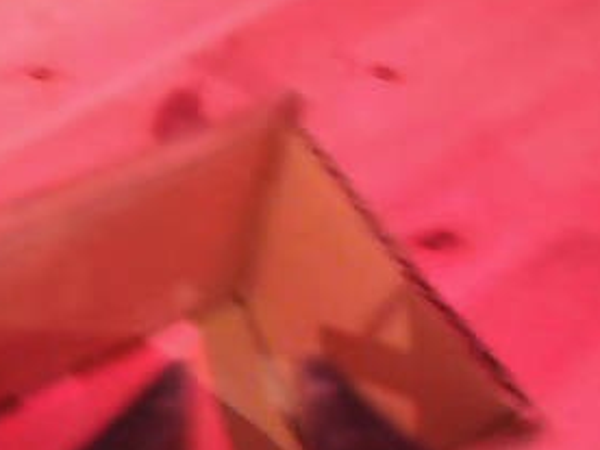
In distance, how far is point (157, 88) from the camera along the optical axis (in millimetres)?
480

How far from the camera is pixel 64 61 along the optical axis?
0.479m

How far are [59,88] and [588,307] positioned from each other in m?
0.266

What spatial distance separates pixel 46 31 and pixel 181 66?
7.2 centimetres

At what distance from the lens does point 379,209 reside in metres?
0.462

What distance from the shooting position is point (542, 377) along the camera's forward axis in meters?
0.431

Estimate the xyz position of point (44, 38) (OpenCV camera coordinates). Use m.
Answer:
(-0.129, -0.095, 0.485)

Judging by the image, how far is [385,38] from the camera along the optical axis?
1.709ft

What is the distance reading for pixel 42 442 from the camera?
37.2cm

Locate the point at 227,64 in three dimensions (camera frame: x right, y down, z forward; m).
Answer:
(-0.037, -0.082, 0.495)

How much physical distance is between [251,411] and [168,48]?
0.200 meters

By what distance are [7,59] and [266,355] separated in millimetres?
201

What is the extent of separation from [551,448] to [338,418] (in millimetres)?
327

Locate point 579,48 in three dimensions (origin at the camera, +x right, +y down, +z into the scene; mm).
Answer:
(149, -95, 539)

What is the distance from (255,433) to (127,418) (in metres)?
0.279

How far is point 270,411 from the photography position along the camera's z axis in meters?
0.391

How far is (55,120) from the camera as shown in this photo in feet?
1.507

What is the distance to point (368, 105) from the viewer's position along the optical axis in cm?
49.5
